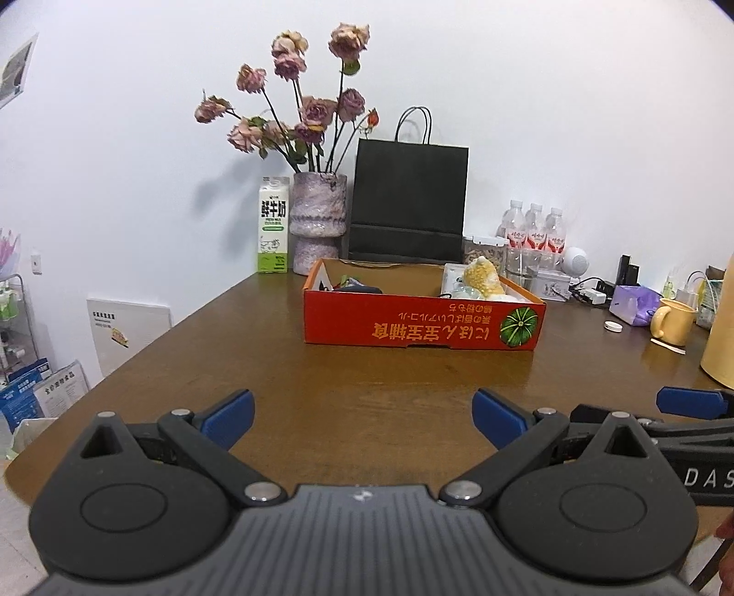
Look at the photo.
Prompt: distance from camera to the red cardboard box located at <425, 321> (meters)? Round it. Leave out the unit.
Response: 0.43

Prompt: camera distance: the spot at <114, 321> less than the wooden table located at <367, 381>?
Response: nope

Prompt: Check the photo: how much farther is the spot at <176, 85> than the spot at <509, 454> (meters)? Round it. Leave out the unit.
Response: 0.69

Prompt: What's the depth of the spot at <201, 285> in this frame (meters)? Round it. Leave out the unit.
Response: 0.95

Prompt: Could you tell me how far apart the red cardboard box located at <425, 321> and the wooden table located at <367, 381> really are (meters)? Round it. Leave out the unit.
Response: 0.12

